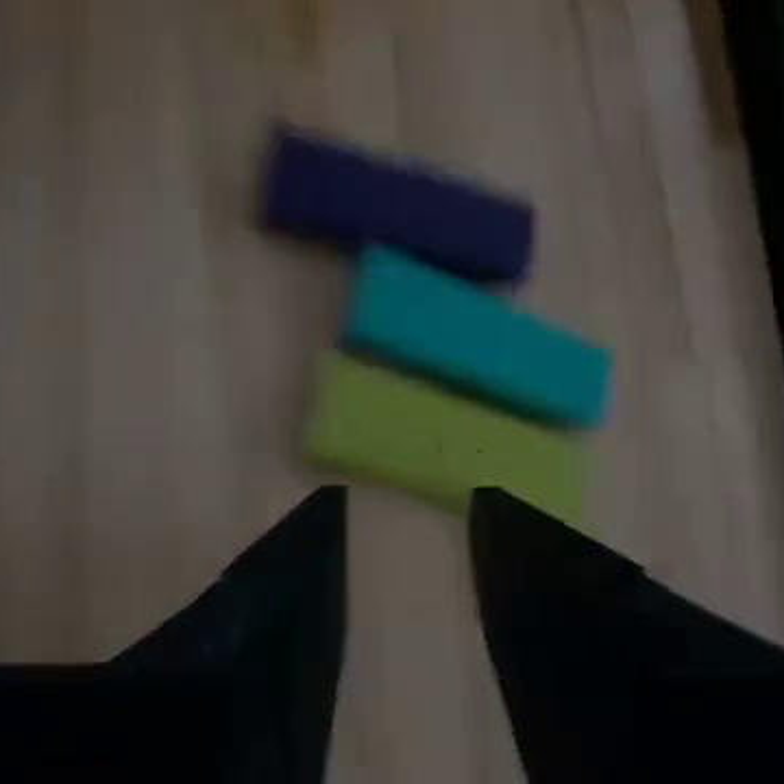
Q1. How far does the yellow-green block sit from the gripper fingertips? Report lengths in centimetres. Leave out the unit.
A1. 6.2

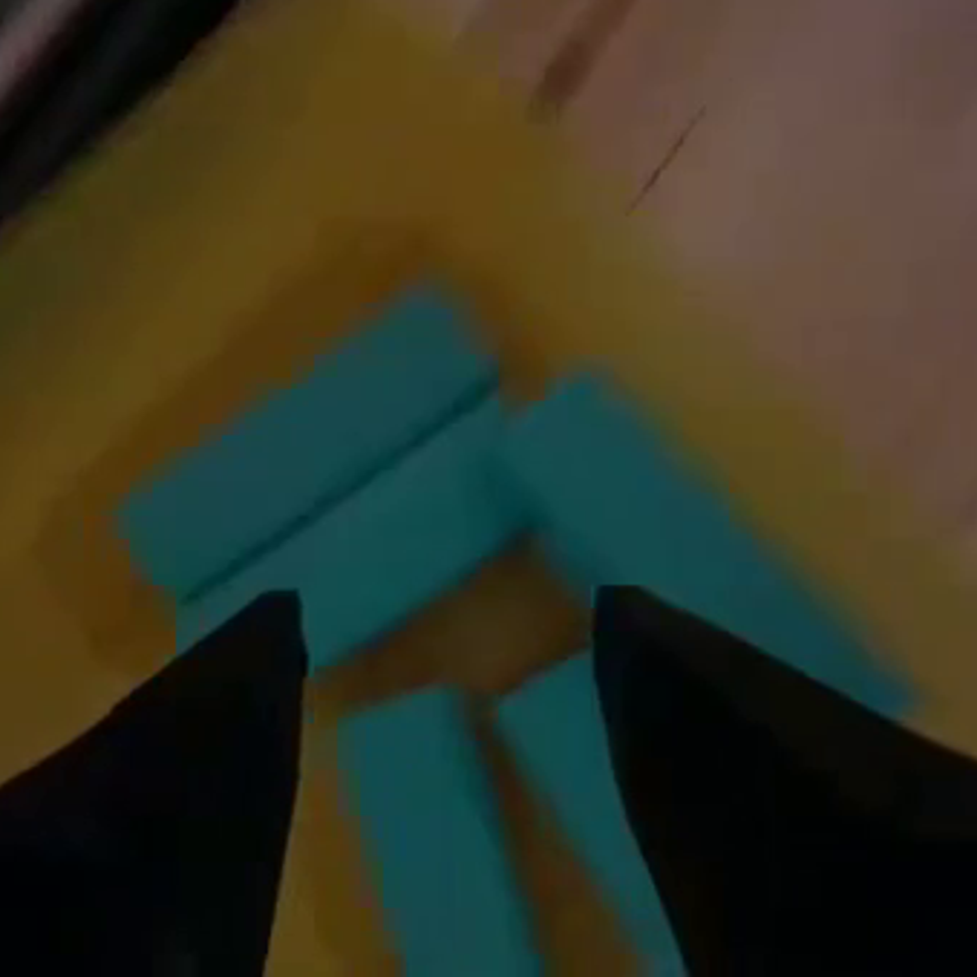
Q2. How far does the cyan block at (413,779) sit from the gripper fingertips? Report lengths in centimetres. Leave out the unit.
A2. 6.6

